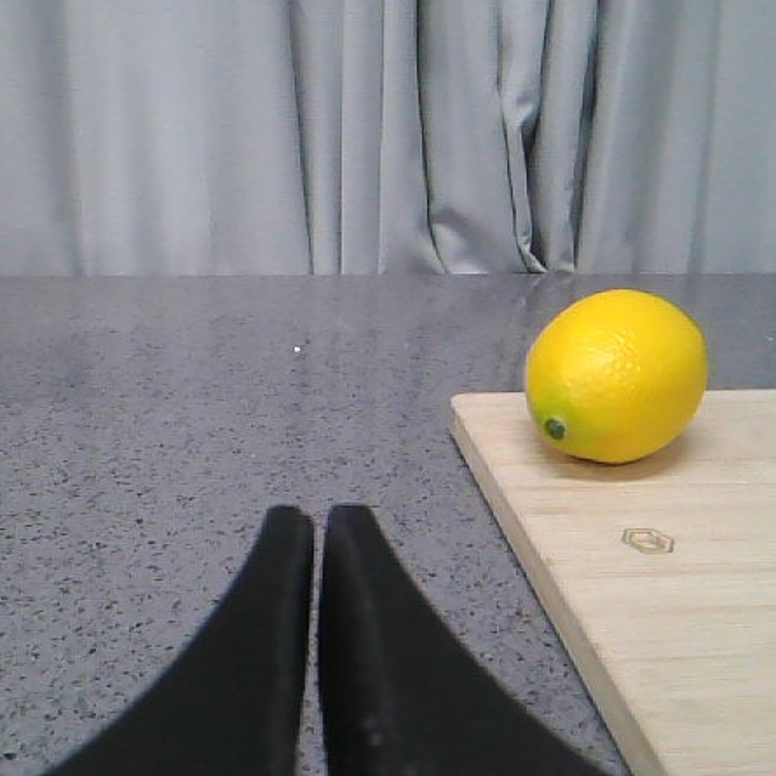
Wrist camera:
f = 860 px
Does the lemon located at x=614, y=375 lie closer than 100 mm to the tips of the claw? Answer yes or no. No.
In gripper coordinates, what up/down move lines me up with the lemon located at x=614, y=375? Down by 62 mm.
